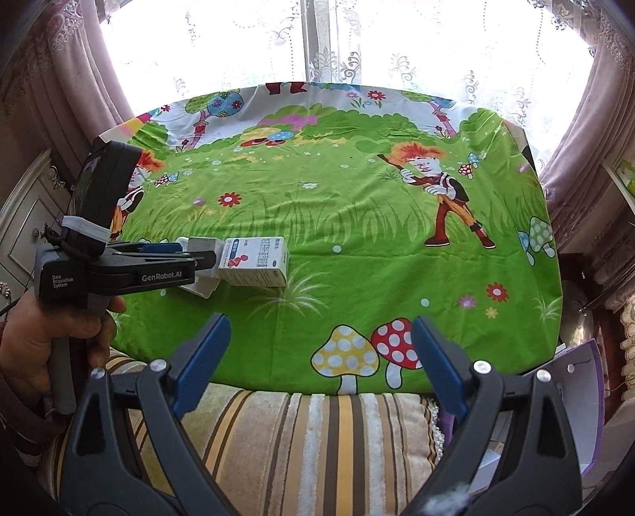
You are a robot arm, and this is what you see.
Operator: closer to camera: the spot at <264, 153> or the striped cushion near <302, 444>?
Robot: The striped cushion near <302, 444>
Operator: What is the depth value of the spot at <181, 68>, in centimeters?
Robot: 48.7 centimeters
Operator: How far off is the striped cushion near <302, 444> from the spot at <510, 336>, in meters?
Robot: 0.252 meters
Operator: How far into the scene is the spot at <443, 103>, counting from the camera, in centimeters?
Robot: 49.4 centimeters
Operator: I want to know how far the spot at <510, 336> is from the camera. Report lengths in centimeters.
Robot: 20.9 centimeters
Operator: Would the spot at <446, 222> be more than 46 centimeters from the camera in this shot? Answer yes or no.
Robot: No
